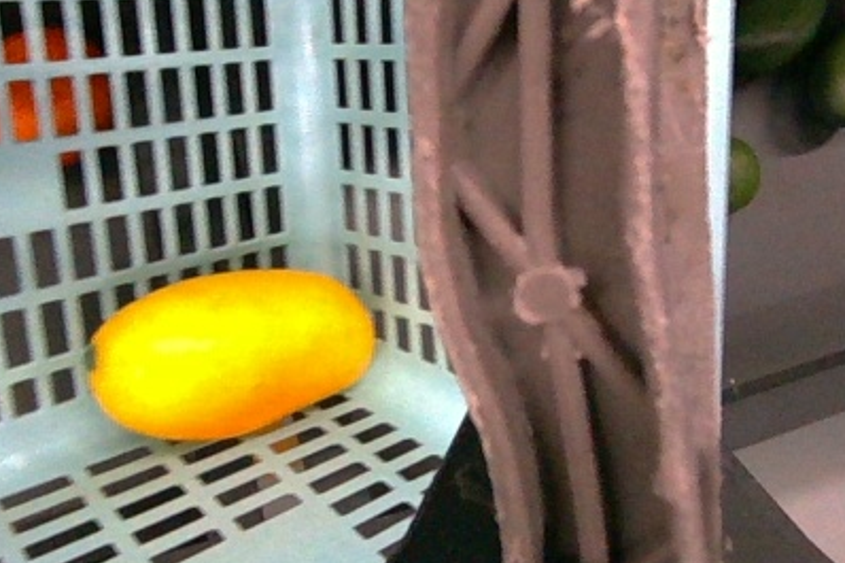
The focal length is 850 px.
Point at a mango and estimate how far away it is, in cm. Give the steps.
Location: (232, 349)
Edge pixels: (89, 383), (375, 326)
Span in the image = sqrt((375 - 89)**2 + (383 - 326)**2) = 292 px
Real span ~ 10.3 cm
Distance from the camera = focal length * real span / span in the image = 850 * 10.3 / 292 = 30.0 cm
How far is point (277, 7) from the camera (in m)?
0.343
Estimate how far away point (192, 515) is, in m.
0.282
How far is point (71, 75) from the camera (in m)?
0.299
